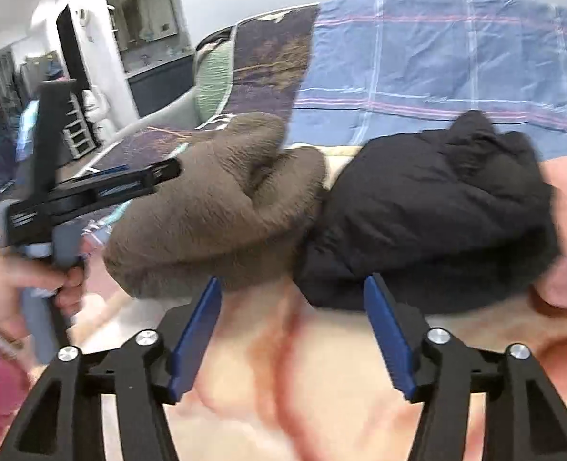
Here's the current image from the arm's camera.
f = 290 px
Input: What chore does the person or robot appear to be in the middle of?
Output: Folding or tidying clothes
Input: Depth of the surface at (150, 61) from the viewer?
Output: 271.4 cm
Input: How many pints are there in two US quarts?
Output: Four pints
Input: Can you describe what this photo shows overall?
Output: Two bundles of folded cloth, one brownish-grey and one black, lie side by side on a surface covered with a pale peach patterned fabric. More fabric, including a blue striped piece, is behind them, and part of a room shows at the upper left. Gripper jaws with blue tips reach in from the bottom, and a hand holding a dark device is at the left edge.
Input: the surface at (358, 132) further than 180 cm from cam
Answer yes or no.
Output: no
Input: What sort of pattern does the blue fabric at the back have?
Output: It has thin pinkish and pale stripes running across it.
